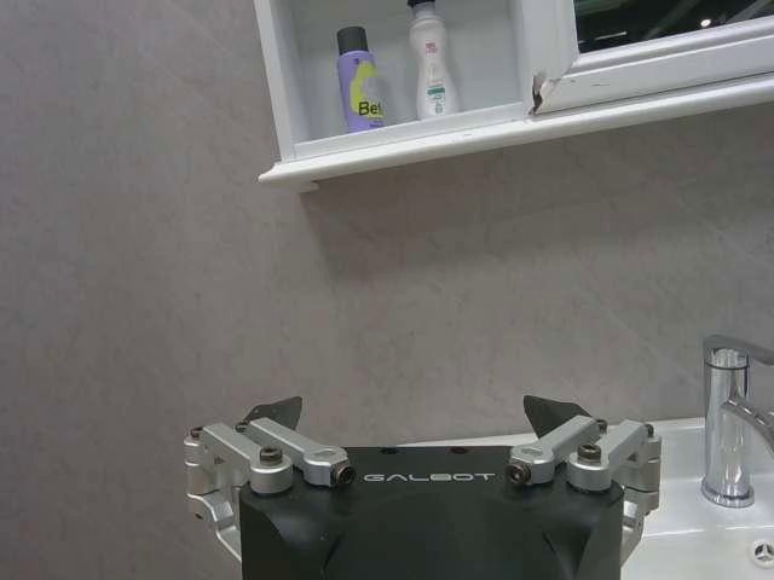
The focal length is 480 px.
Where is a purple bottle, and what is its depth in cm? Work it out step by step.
Location: (364, 105)
Edge pixels: (351, 26), (366, 129)
Size in the image = sqrt((366 - 351)^2 + (129 - 26)^2) = 104 px
True size ≈ 11.3 cm
Depth = focal length * true size / size in the image = 480 * 11.3 / 104 = 52.2 cm
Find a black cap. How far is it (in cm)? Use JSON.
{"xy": [351, 36], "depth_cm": 53.0}
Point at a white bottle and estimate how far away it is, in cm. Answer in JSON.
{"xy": [437, 91], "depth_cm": 53.8}
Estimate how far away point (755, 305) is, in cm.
57.6
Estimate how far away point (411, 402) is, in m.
0.655
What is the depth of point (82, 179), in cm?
67.9
